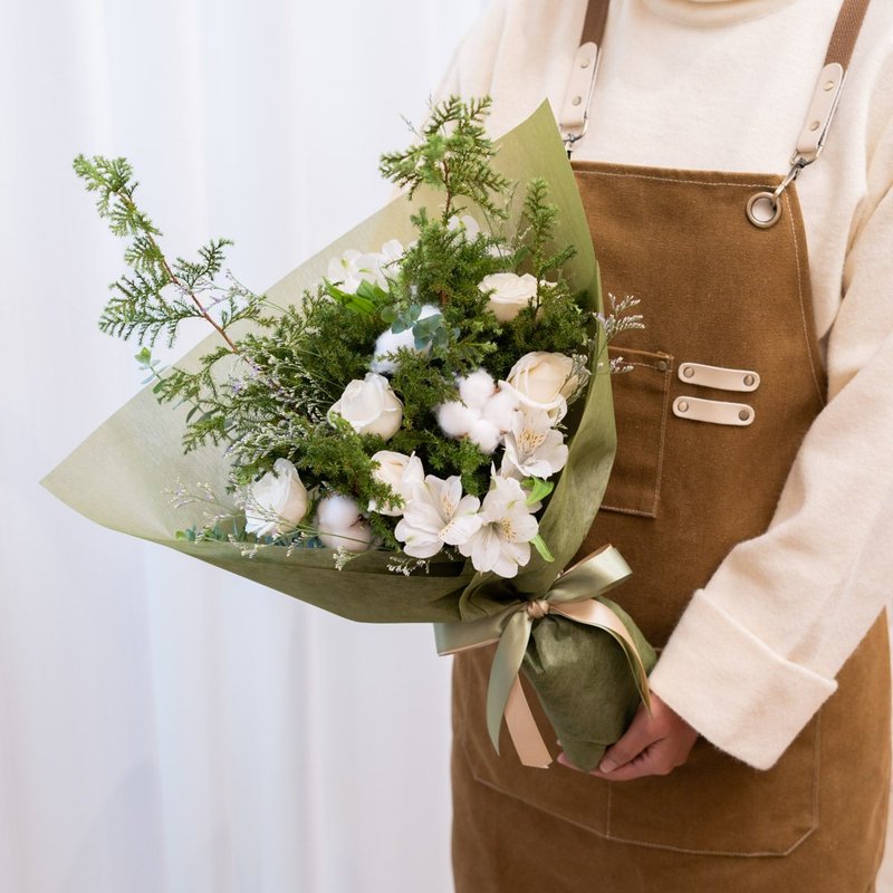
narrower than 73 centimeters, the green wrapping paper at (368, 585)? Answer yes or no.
yes
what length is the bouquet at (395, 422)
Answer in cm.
~54.2 centimeters
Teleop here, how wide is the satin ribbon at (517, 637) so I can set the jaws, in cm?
~17.0 centimeters
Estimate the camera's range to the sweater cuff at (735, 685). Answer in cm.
~116.6 centimeters
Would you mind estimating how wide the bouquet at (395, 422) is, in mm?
~351 millimeters
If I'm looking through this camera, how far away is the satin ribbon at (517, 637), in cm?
~111.6 centimeters
